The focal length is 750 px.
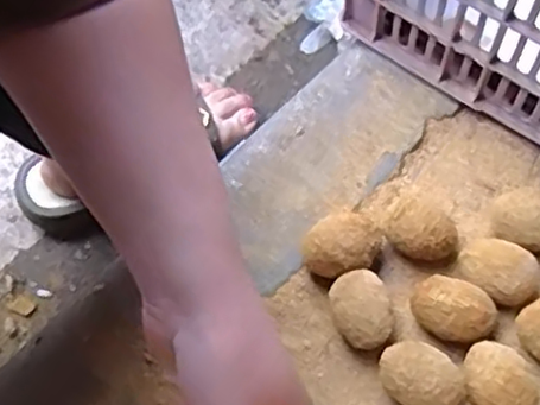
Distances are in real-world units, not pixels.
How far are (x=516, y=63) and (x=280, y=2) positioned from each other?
0.348m

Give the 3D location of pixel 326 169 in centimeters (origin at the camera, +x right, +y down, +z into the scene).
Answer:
(5.1, -2.9, 66.1)

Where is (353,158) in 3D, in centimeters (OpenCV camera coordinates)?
(7.4, -3.8, 66.4)

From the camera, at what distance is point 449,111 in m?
0.680

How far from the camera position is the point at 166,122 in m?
0.315

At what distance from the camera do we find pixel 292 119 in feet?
2.245

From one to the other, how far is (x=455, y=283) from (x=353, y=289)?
0.079 m

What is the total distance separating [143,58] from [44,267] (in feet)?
1.623

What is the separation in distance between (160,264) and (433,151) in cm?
40.4

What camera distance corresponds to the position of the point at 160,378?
0.583 m

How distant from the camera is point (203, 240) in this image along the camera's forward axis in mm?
310

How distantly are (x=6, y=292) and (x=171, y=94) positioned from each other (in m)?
0.494

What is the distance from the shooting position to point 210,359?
0.315 meters

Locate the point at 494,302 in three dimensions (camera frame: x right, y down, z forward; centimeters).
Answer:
(17.4, 7.8, 56.8)

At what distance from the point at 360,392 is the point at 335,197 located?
167 mm

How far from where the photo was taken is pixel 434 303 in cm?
56.1

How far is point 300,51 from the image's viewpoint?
2.790 ft

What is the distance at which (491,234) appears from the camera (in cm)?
60.5
